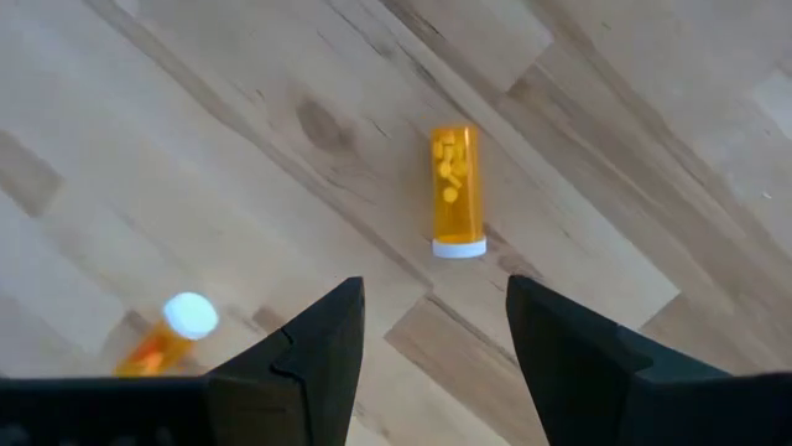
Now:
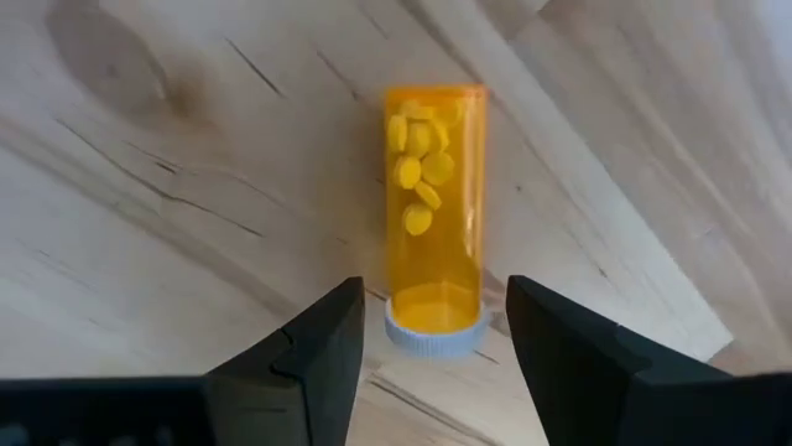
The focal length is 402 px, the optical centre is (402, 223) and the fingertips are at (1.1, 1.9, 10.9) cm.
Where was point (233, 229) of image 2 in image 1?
[362, 201]
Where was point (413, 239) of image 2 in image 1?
[449, 204]
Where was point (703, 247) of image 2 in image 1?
[636, 221]
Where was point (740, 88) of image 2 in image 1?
[635, 125]
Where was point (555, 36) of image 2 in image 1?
[516, 104]
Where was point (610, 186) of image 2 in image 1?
[561, 179]
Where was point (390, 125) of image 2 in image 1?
[434, 146]
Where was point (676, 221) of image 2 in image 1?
[612, 203]
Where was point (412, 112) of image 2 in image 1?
[445, 140]
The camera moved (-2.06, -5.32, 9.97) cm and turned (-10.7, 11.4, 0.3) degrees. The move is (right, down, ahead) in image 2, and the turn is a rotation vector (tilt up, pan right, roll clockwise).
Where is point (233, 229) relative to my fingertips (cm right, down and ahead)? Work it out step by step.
Same point in image 1: (362, 201)
Lens distortion: small
With the camera's turn undone = (362, 201) rotated by (10.7, -11.4, -0.3) degrees = (275, 122)
Shift in y = 122 - 229 = -107 px
Pixels from centre = 122 - 223 = -101 px
Depth = (focal length * move down - pixels from centre * move ahead) / shift = (402 * (-5.32) - (-101) * 9.97) / (-107) = (-2138.64 - (-1006.97)) / (-107) = -1131.67 / (-107) = 10.6 cm
Right of the camera = (x - centre x) * depth / focal length = (233 - 402) * 10.6 / 402 = -4.5 cm
Down from the camera = (y - centre y) * depth / focal length = (229 - 223) * 10.6 / 402 = 0.2 cm
From the fingertips = (right, down, depth) - fingertips = (-4.5, 0.2, 10.6) - (1.1, 1.9, 10.9) = (-5.6, -1.7, -0.3) cm
Between the fingers? no
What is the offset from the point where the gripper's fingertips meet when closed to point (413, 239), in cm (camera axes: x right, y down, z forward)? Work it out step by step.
Same point in image 1: (449, 204)
Lens distortion: small
With the camera's turn undone = (449, 204) rotated by (10.7, -11.4, -0.3) degrees = (368, 127)
Shift in y = 127 - 239 = -112 px
Pixels from centre = 127 - 223 = -96 px
Depth = (focal length * move down - pixels from centre * move ahead) / shift = (402 * (-5.32) - (-96) * 9.97) / (-112) = (-2138.64 - (-957.12)) / (-112) = -1181.52 / (-112) = 10.5 cm
Right of the camera = (x - centre x) * depth / focal length = (413 - 402) * 10.5 / 402 = 0.3 cm
Down from the camera = (y - centre y) * depth / focal length = (239 - 223) * 10.5 / 402 = 0.4 cm
From the fingertips = (right, down, depth) - fingertips = (0.3, 0.4, 10.5) - (1.1, 1.9, 10.9) = (-0.8, -1.5, -0.4) cm
Between the fingers? maybe
